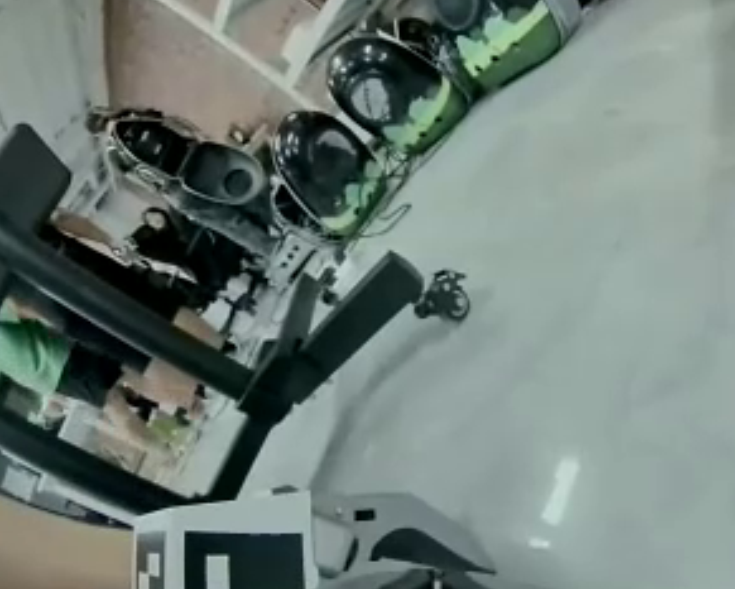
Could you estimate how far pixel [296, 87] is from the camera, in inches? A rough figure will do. 71 inches
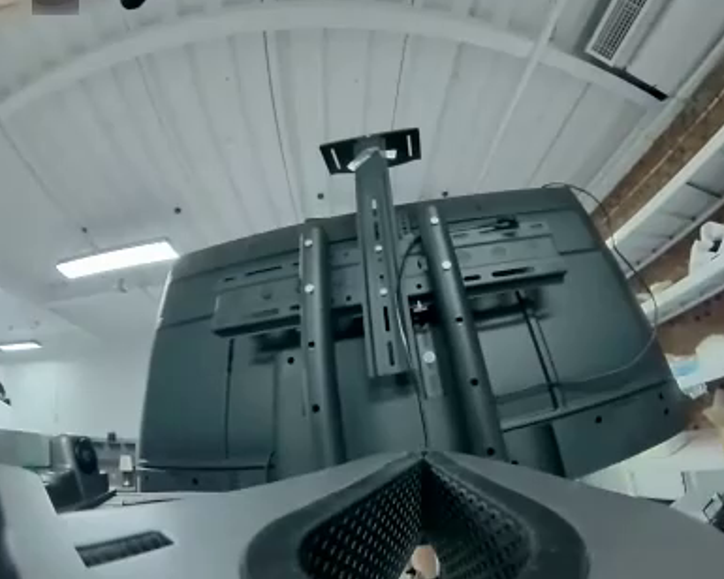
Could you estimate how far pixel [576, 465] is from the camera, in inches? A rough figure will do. 12 inches
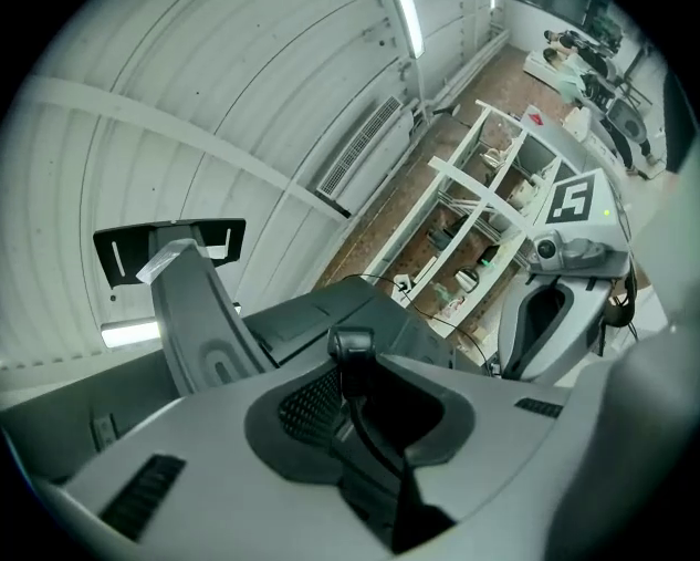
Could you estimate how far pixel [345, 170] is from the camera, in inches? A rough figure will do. 57 inches
